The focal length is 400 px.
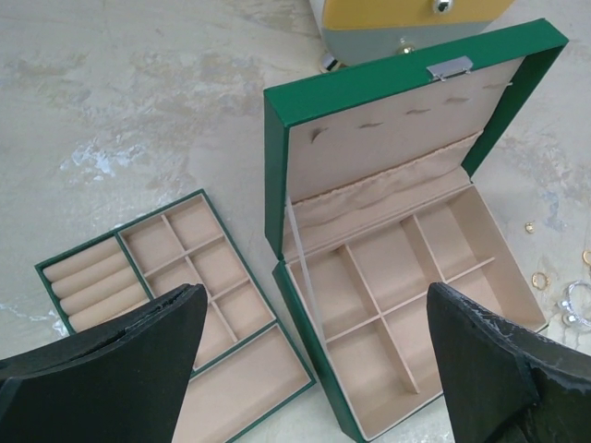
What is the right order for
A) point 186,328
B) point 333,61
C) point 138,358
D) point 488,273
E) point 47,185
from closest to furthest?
point 138,358, point 186,328, point 47,185, point 488,273, point 333,61

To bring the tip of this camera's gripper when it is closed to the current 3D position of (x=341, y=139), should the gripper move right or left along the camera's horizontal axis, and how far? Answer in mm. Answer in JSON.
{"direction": "right", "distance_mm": 25}

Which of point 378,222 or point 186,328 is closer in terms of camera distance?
point 186,328

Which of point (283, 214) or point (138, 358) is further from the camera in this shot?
point (283, 214)

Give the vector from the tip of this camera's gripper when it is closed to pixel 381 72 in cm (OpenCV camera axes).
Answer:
(4.3, -11.3, 8.0)

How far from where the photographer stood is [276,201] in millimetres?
284

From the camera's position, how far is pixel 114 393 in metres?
0.090

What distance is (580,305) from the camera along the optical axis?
456 millimetres

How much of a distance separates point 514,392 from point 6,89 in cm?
50.2

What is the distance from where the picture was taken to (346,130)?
26.8 cm

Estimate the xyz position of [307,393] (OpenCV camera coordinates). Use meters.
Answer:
(0.012, 0.166, 0.380)

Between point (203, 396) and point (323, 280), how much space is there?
0.155 metres

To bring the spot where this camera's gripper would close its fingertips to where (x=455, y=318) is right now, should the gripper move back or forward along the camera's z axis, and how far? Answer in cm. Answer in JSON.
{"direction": "back", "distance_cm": 3.9}

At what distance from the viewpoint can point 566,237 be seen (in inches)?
18.94

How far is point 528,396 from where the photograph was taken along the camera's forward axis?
0.068m

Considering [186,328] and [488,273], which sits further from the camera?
[488,273]

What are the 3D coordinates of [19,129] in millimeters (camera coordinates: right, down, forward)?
(-264, -89, 409)

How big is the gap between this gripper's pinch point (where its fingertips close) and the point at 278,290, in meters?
0.261

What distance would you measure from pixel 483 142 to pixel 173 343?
0.356 m

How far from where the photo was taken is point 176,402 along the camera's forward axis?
0.125 meters

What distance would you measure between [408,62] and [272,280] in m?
0.249

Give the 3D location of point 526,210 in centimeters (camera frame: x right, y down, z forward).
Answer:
(29.8, -1.4, 48.3)

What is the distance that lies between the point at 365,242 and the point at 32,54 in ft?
1.294

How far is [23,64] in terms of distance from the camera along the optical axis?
1.408 feet

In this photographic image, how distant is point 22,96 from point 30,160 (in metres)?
0.070

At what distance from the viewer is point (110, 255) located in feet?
1.217

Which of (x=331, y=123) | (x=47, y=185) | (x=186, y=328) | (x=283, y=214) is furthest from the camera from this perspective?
(x=47, y=185)
